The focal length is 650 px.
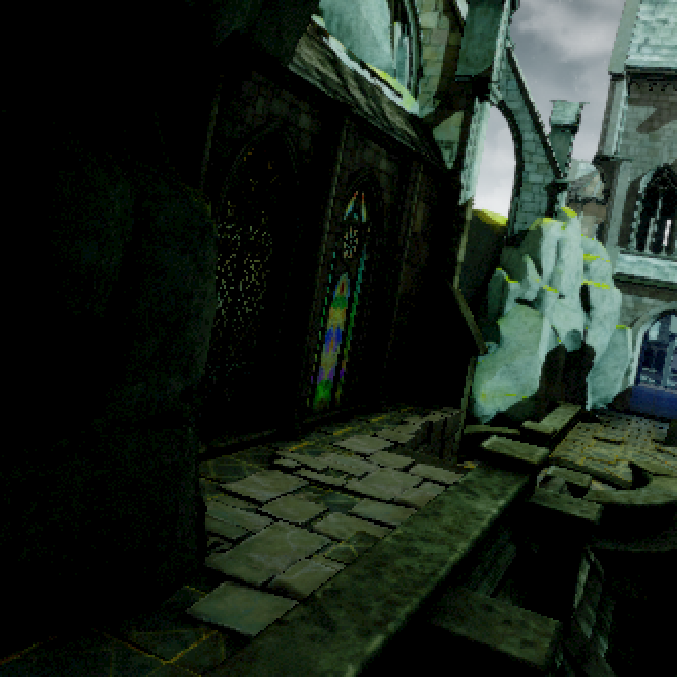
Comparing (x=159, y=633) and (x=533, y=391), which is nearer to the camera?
(x=159, y=633)

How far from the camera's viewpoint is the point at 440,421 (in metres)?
14.6

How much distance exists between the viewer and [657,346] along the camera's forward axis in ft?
164

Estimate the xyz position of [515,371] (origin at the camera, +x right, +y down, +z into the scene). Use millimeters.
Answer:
(6741, 1199, 24191)

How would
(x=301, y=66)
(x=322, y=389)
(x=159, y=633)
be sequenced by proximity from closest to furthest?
(x=159, y=633) < (x=301, y=66) < (x=322, y=389)

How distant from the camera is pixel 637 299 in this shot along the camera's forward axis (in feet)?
94.2

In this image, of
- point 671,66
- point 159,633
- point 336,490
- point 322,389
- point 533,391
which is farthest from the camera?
point 671,66

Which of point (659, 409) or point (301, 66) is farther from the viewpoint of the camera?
point (659, 409)

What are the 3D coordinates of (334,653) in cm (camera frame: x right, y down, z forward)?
(0, 198, 437)

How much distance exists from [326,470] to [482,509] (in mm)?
3303

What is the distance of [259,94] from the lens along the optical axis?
30.0 feet

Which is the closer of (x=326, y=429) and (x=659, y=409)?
(x=326, y=429)

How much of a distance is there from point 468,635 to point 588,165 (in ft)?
185

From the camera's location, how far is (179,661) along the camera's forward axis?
534 cm

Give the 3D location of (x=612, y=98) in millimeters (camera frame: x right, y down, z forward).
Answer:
(13258, -11649, 29191)

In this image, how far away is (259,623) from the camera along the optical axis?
584 cm

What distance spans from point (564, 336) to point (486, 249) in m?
5.50

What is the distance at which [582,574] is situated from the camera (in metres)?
11.3

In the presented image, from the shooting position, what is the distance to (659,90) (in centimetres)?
2846

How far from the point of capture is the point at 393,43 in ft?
57.1

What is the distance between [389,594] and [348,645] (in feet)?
2.58

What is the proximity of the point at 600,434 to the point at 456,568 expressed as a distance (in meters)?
19.2

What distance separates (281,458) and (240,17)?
6.70 meters
